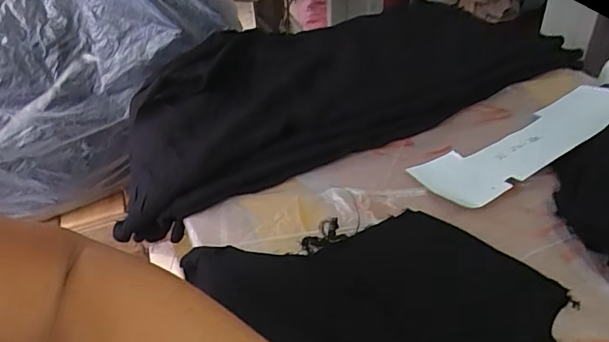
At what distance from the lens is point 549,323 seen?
336 mm

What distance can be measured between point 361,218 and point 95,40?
0.46 m

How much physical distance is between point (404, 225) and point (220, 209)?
0.17m

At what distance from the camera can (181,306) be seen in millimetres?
225

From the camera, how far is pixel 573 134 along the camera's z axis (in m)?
0.47

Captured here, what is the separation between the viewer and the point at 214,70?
1.946 ft

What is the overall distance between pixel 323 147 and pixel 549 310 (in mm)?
246

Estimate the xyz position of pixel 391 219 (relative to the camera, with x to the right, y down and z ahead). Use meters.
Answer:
(0.075, 0.042, 0.416)

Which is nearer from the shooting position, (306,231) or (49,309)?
(49,309)

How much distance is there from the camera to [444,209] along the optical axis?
425mm

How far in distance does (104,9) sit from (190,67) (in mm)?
153

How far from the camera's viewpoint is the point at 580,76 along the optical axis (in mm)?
551

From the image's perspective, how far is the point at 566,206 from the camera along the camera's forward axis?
41.2cm

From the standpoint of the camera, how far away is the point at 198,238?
16.38 inches

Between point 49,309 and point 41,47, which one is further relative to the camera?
point 41,47

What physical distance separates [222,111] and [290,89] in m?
0.08

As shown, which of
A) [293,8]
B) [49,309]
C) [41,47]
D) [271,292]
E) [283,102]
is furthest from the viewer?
[293,8]

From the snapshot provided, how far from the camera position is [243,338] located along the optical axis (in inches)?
8.69

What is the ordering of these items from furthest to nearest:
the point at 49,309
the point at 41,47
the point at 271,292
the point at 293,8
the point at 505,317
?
the point at 293,8 → the point at 41,47 → the point at 271,292 → the point at 505,317 → the point at 49,309

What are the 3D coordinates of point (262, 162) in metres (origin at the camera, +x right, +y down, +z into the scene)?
(-0.041, -0.008, 0.467)

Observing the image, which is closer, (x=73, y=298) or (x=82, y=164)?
(x=73, y=298)

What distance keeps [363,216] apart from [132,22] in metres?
0.43

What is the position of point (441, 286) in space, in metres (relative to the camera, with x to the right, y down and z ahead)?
(0.104, 0.088, 0.372)
